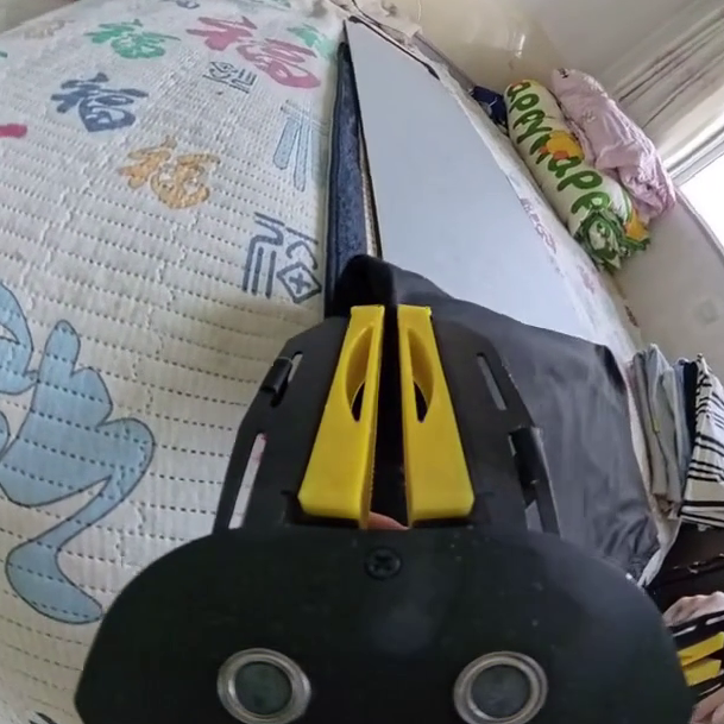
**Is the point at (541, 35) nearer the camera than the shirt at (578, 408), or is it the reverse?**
The shirt at (578, 408) is closer.

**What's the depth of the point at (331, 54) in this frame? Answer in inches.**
I'd estimate 21.1 in.

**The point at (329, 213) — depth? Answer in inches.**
About 11.7 in from the camera.

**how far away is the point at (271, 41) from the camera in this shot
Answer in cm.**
41.7 cm from the camera.

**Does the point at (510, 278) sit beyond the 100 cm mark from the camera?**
No.

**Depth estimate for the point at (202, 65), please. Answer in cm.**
About 28.4 cm.

